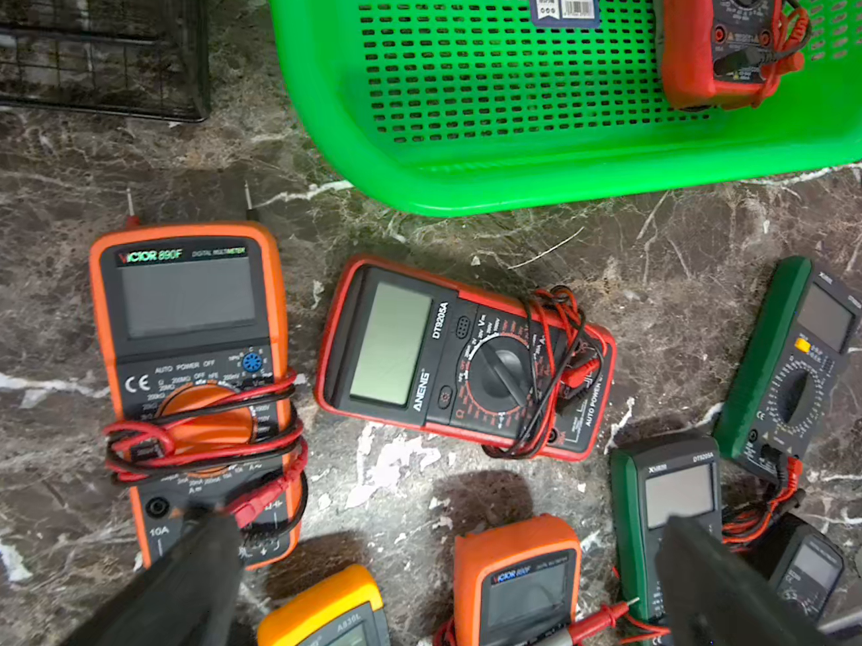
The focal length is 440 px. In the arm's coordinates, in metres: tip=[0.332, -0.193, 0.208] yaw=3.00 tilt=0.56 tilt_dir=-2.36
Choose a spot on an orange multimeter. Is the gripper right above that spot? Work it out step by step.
Orange multimeter: pixel (208, 448)
Spot straight below the gripper: (346, 378)
Error right in the image ≈ -0.066 m
Error up in the image ≈ -0.025 m
Image right, in the arm's axes = (cos(yaw), sin(yaw)) = (cos(3.00), sin(3.00)) = (-0.990, 0.141)
Image up, in the arm's axes = (-sin(yaw), cos(yaw)) = (-0.141, -0.990)
Move = error right × image right + error up × image up = -0.066 × (-0.990, 0.141) + (-0.025) × (-0.141, -0.990) = (0.069, 0.015) m
New position = tip + move = (0.332, -0.193) + (0.069, 0.015) = (0.401, -0.178) m
Length of the move = √(0.069² + 0.015²) = 0.071 m
Lined up (within 0.02 m)? 0.071 ≥ 0.02, so no
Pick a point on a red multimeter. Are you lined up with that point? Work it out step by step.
Red multimeter: pixel (437, 360)
Spot straight below the gripper: (346, 378)
Error right in the image ≈ 0.052 m
Error up in the image ≈ 0.006 m
Image right, in the arm's axes = (cos(yaw), sin(yaw)) = (cos(3.00), sin(3.00)) = (-0.990, 0.141)
Image up, in the arm's axes = (-sin(yaw), cos(yaw)) = (-0.141, -0.990)
Move = error right × image right + error up × image up = 0.052 × (-0.990, 0.141) + 0.006 × (-0.141, -0.990) = (-0.052, 0.001) m
New position = tip + move = (0.332, -0.193) + (-0.052, 0.001) = (0.280, -0.192) m
Length of the move = √((-0.052)² + 0.001²) = 0.052 m
Lined up (within 0.02 m)? 0.052 ≥ 0.02, so no
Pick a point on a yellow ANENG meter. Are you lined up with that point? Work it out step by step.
Yellow ANENG meter: pixel (323, 639)
Spot straight below the gripper: (346, 378)
Error right in the image ≈ -0.013 m
Error up in the image ≈ -0.134 m
Image right, in the arm's axes = (cos(yaw), sin(yaw)) = (cos(3.00), sin(3.00)) = (-0.990, 0.141)
Image up, in the arm's axes = (-sin(yaw), cos(yaw)) = (-0.141, -0.990)
Move = error right × image right + error up × image up = -0.013 × (-0.990, 0.141) + (-0.134) × (-0.141, -0.990) = (0.032, 0.131) m
New position = tip + move = (0.332, -0.193) + (0.032, 0.131) = (0.364, -0.062) m
Length of the move = √(0.032² + 0.131²) = 0.135 m
Lined up (within 0.02 m)? 0.135 ≥ 0.02, so no
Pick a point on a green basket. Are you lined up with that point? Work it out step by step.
Green basket: pixel (468, 112)
Spot straight below the gripper: (346, 378)
Error right in the image ≈ 0.080 m
Error up in the image ≈ 0.150 m
Image right, in the arm's axes = (cos(yaw), sin(yaw)) = (cos(3.00), sin(3.00)) = (-0.990, 0.141)
Image up, in the arm's axes = (-sin(yaw), cos(yaw)) = (-0.141, -0.990)
Move = error right × image right + error up × image up = 0.080 × (-0.990, 0.141) + 0.150 × (-0.141, -0.990) = (-0.100, -0.137) m
New position = tip + move = (0.332, -0.193) + (-0.100, -0.137) = (0.232, -0.330) m
Length of the move = √((-0.100)² + (-0.137)²) = 0.170 m
Lined up (within 0.02 m)? 0.170 ≥ 0.02, so no
